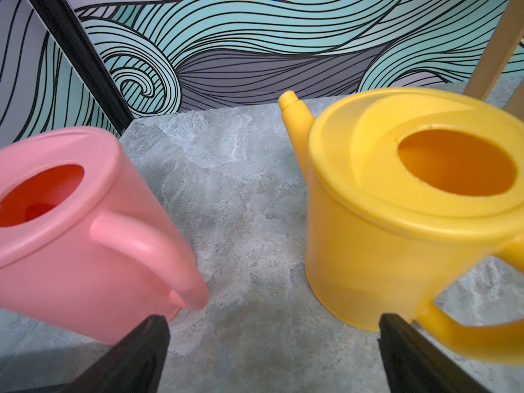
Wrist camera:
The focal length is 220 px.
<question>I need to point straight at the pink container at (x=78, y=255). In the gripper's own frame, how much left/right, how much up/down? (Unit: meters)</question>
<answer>Go 0.088 meters left and 0.022 meters up.</answer>
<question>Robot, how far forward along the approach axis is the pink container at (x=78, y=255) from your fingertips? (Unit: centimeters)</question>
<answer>The pink container at (x=78, y=255) is 1.6 centimeters ahead.</answer>
